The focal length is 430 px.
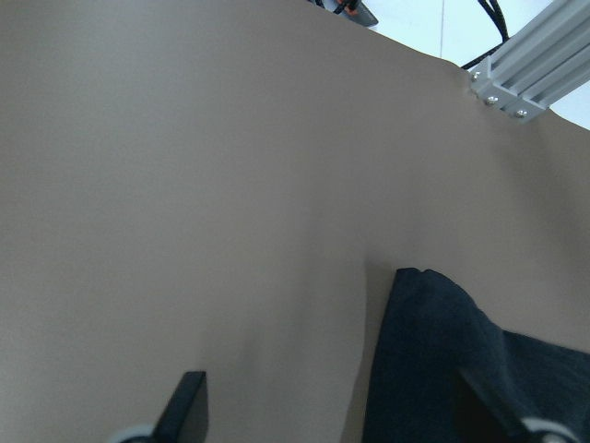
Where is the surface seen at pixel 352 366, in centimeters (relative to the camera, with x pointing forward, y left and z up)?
(26.3, -3.5, -8.8)

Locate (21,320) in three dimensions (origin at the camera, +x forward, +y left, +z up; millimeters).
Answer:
(209, 134, -47)

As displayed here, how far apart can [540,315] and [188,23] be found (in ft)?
1.110

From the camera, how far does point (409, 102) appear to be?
1.138 feet

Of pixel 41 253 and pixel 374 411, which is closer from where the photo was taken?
pixel 41 253

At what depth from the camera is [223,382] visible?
0.764 feet

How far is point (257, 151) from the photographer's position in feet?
0.935

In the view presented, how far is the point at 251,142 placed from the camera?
11.23 inches

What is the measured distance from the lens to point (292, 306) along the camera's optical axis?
0.855 feet

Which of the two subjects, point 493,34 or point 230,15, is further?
point 493,34

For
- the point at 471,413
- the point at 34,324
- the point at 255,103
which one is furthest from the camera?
the point at 255,103

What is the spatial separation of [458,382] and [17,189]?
0.751 feet

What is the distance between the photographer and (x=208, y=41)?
0.298 meters

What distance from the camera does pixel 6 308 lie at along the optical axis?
208 millimetres

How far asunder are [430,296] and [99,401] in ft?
0.652

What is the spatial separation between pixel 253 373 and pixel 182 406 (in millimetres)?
127

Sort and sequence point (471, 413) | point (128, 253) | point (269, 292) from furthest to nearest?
point (269, 292)
point (128, 253)
point (471, 413)

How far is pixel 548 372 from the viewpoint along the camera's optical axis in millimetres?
308

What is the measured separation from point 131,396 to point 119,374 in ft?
0.041

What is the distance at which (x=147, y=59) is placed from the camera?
0.907 feet

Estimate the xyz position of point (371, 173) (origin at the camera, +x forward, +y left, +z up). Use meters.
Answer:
(0.313, -0.055, 0.037)

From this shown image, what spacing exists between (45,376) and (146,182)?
113 millimetres

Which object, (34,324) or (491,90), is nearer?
(34,324)
